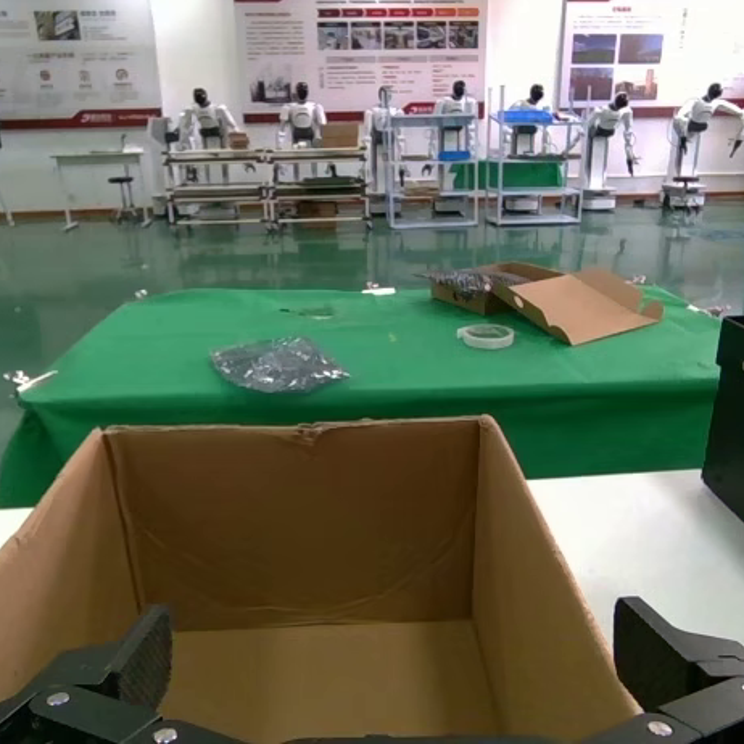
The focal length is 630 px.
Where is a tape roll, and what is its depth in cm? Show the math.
Location: (483, 334)
Edge pixels: (458, 337), (514, 337)
Size in the image = 514 - 458 = 56 px
Real size ~ 9.3 cm
Depth = focal length * real size / size in the image = 630 * 9.3 / 56 = 104.6 cm
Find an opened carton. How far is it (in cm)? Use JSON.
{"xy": [569, 301], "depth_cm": 116.3}
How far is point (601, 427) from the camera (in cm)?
90.0
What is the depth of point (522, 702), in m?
0.317
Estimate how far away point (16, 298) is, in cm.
428.4
